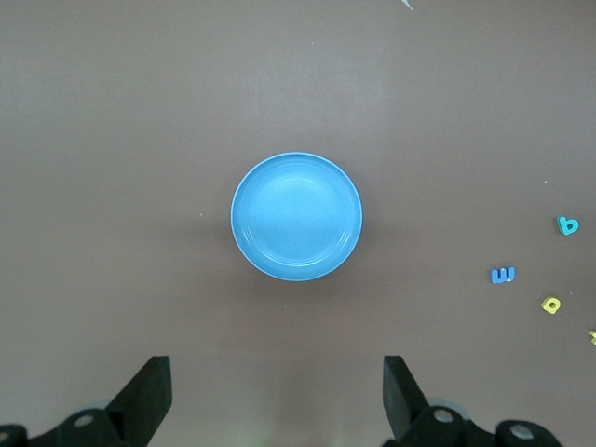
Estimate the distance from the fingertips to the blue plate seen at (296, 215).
16.0 in
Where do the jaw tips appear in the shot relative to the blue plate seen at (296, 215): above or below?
below
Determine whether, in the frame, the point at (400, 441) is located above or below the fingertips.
below
